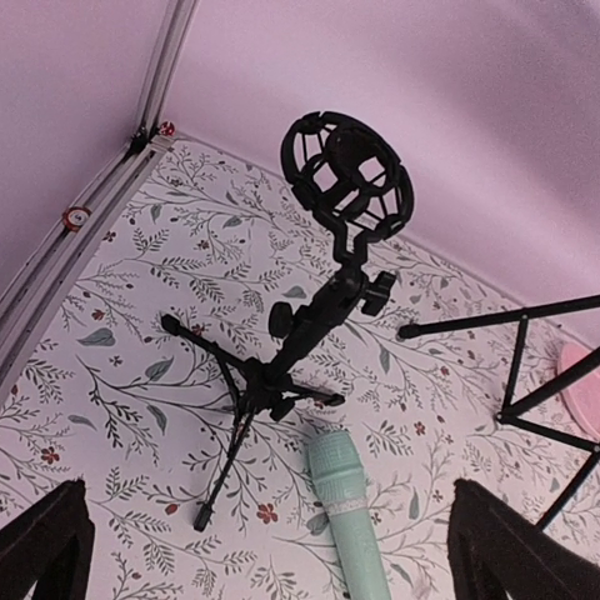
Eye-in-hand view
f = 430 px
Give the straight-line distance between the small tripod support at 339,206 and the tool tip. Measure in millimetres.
I'd put it at 196 mm.

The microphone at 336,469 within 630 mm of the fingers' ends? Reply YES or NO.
YES

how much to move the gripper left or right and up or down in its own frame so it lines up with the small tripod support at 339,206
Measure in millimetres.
It's 42 mm right and 27 mm up in the gripper's frame.

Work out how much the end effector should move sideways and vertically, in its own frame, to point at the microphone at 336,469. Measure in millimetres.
To line the gripper up with the microphone at 336,469 in its own frame, it should move 56 mm right and 183 mm down.

